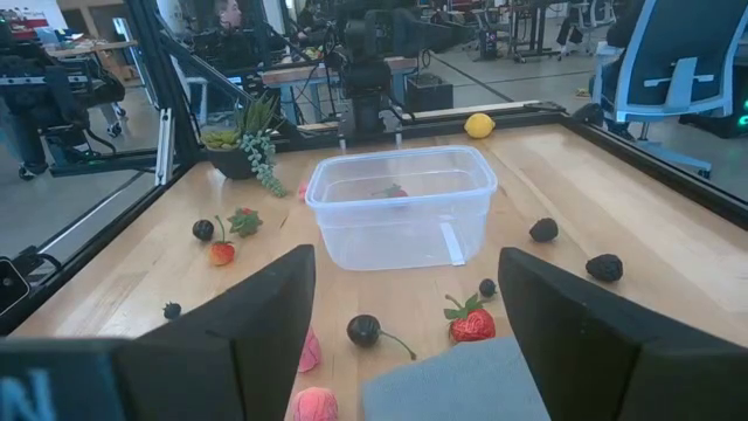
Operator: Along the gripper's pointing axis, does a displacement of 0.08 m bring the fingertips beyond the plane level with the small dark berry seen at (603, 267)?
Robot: No
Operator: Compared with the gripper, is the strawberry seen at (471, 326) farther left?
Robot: No
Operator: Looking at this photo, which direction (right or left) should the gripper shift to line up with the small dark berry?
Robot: Right
